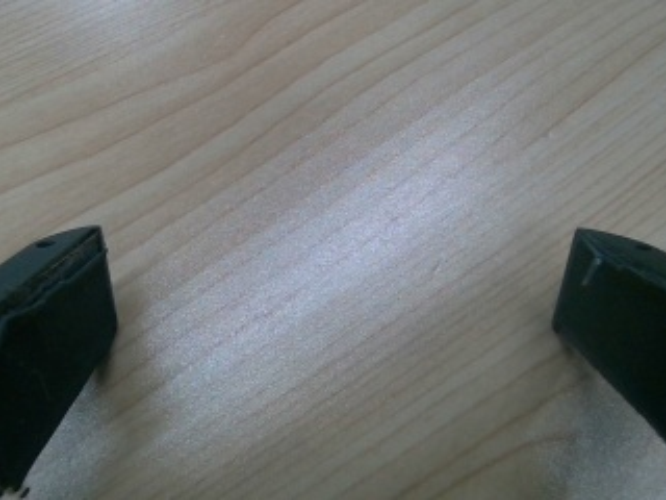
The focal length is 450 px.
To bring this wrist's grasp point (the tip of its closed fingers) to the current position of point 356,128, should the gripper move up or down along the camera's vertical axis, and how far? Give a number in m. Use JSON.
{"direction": "up", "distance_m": 0.038}

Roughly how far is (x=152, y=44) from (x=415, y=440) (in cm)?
12.1

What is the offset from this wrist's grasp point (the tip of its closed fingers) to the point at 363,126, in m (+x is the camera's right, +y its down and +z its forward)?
(0.004, -0.039, 0.005)

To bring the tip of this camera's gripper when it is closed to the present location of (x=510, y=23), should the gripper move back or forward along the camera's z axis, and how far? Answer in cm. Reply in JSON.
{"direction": "forward", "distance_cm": 2.3}

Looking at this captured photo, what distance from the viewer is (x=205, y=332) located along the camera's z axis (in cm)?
9.4

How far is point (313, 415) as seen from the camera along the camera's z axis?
0.090 meters

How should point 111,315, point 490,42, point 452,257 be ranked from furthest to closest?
point 490,42
point 452,257
point 111,315

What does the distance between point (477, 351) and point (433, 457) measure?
0.077 feet

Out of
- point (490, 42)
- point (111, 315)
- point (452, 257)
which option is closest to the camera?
point (111, 315)

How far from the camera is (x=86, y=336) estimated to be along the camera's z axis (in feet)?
0.240

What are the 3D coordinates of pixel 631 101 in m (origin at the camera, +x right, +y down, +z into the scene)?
(0.082, -0.041, 0.128)

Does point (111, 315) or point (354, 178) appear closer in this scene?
point (111, 315)

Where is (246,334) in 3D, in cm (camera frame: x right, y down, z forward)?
(-1.8, 1.8, 9.5)

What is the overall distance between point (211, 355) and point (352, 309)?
32mm

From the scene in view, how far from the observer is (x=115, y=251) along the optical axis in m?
0.100

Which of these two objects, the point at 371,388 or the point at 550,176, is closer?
the point at 371,388

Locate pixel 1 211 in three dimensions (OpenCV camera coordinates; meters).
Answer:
(-0.078, -0.009, 0.101)

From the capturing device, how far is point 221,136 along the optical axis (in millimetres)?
113

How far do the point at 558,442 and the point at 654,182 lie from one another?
71 mm

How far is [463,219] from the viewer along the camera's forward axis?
0.359ft

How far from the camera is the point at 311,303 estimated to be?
0.324 ft

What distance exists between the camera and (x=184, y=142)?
112mm

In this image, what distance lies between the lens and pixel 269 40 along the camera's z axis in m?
0.127

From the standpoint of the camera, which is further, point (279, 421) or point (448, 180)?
point (448, 180)

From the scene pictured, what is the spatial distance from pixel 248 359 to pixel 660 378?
0.069 metres

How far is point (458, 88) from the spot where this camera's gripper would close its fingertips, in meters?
0.061

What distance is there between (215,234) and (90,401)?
0.043 metres
